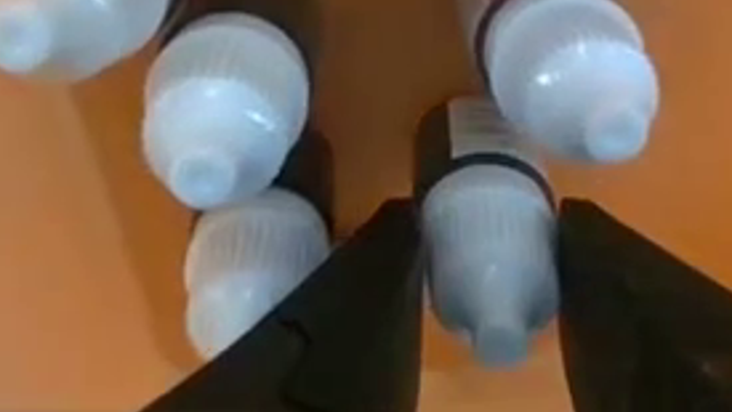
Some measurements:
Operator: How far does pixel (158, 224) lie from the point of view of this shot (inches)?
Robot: It's 5.4 in away.
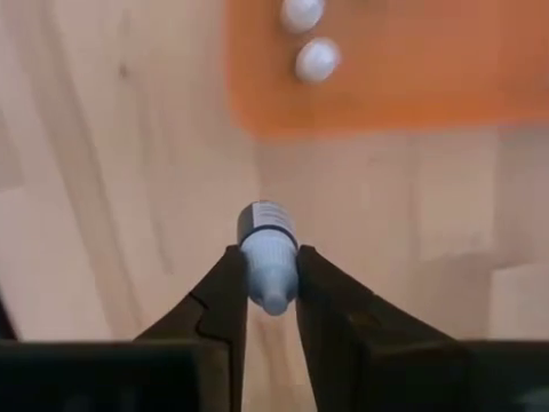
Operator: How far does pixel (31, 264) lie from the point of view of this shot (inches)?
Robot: It's 9.0 in away.
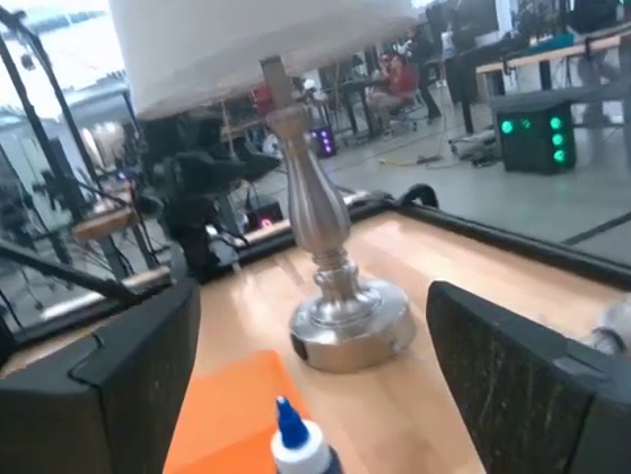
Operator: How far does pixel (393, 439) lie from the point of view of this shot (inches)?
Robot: It's 12.6 in away.
